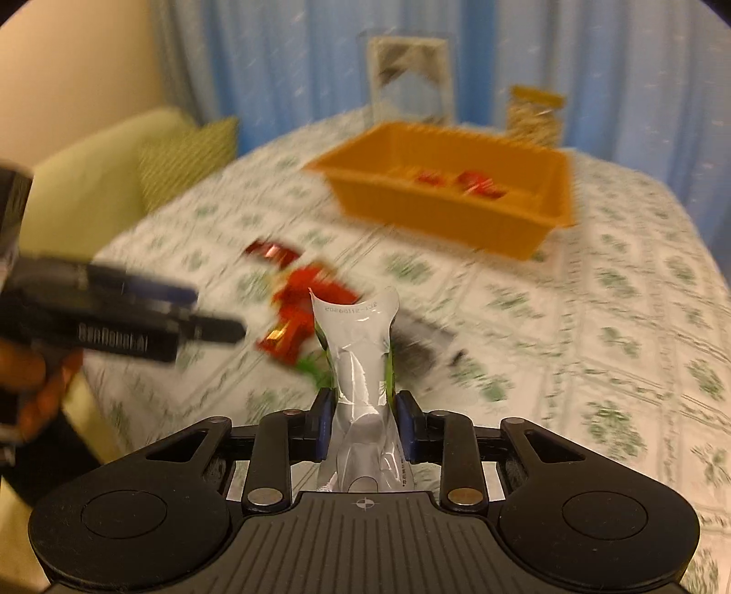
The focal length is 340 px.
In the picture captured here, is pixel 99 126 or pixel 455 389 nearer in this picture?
pixel 455 389

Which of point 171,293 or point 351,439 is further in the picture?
point 171,293

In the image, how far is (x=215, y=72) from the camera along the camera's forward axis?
1.012 metres

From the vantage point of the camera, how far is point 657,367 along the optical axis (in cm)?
19.8

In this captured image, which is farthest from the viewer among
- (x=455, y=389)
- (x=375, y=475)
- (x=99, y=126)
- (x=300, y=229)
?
(x=99, y=126)

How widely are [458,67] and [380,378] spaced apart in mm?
884

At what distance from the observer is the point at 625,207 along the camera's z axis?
0.393 meters

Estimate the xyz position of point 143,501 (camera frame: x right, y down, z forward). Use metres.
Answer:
(-0.042, 0.035, 0.047)

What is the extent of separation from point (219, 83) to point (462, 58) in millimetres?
960

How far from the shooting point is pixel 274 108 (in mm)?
1060

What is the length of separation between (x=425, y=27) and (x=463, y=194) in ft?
2.374

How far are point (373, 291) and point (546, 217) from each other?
0.159 meters

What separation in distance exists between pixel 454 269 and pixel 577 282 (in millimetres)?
123

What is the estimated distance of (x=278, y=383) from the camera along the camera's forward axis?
0.218 metres

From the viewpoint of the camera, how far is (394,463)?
0.370 feet

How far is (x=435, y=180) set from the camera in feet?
1.328

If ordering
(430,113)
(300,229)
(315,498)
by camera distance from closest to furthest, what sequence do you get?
(315,498) → (300,229) → (430,113)

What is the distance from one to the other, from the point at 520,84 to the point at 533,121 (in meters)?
0.305

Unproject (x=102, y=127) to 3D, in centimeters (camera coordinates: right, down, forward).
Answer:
(-108.0, -77.5, 92.9)

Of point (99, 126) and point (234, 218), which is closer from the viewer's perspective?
point (234, 218)

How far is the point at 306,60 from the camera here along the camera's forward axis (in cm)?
82.0

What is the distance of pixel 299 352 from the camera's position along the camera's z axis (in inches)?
8.96

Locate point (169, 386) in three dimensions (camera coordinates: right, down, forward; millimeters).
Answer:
(-142, 51, 216)
